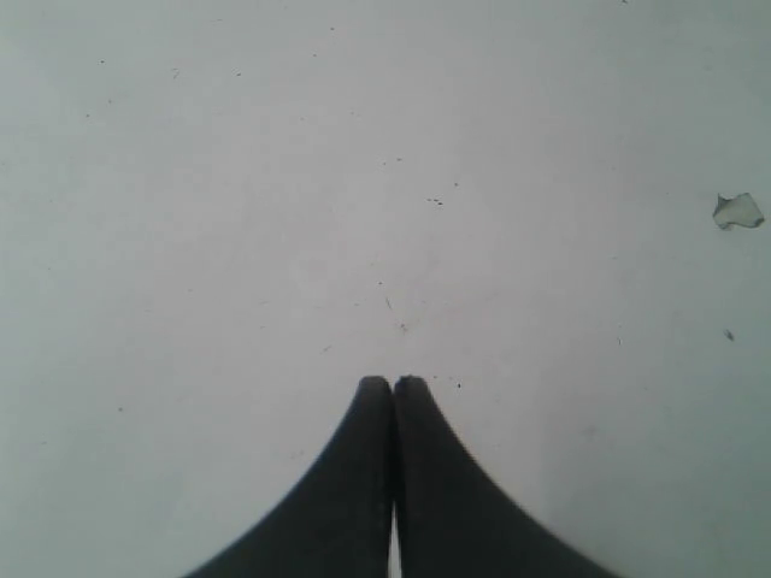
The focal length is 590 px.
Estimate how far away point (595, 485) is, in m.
0.23
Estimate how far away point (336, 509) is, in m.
0.07
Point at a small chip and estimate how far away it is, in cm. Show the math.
Location: (737, 212)
Edge pixels: (736, 196), (739, 227)
Size in pixels = sqrt((739 - 736)^2 + (227 - 196)^2) = 31 px
Physical size ≈ 1.5 cm
Distance from the camera = focal length * physical size / size in pixels = 590 * 1.5 / 31 = 28.5 cm
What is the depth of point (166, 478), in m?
0.26
